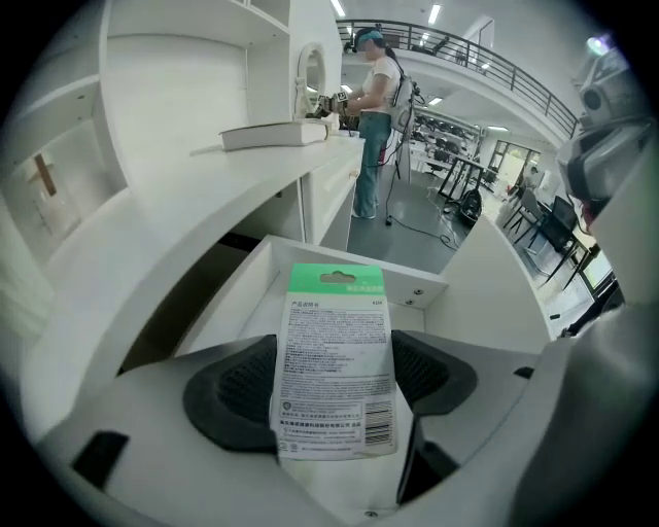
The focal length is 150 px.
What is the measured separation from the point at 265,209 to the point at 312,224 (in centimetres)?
8.2

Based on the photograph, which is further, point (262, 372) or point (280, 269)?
point (280, 269)

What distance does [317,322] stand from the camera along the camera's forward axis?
9.1cm

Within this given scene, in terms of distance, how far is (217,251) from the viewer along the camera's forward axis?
346 millimetres

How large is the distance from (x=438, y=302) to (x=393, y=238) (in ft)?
4.11

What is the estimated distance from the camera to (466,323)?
0.14 m

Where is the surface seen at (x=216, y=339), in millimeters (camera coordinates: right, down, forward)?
(-145, 100, 161)

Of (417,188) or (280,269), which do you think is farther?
(417,188)

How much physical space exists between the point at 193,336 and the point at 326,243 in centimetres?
96.2

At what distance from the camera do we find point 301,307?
0.314 feet

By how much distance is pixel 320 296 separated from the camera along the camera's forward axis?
0.10 meters

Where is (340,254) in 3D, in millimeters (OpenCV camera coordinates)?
(15, -10, 230)

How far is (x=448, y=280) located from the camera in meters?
0.20

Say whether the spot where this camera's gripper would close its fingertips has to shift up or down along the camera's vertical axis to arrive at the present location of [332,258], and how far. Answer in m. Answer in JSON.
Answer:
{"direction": "up", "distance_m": 0.057}

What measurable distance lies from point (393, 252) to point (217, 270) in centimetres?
119.9

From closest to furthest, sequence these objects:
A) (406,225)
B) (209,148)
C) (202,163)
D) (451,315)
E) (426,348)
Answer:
(426,348), (451,315), (202,163), (209,148), (406,225)

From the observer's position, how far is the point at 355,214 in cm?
159.1

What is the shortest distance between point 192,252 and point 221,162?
0.22 m

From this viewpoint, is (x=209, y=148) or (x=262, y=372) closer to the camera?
(x=262, y=372)

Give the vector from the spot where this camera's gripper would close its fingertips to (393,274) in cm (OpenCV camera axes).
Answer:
(8.4, -3.4, 10.7)

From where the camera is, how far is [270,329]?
221mm

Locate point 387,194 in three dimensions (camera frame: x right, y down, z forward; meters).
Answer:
(0.828, -0.976, 2.078)

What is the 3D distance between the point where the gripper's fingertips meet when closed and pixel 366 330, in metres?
0.03

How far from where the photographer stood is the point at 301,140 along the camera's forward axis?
24.9 centimetres

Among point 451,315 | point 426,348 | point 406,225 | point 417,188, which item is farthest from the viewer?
point 417,188

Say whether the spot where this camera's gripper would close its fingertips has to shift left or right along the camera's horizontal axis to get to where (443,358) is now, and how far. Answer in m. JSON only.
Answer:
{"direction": "right", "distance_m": 0.036}
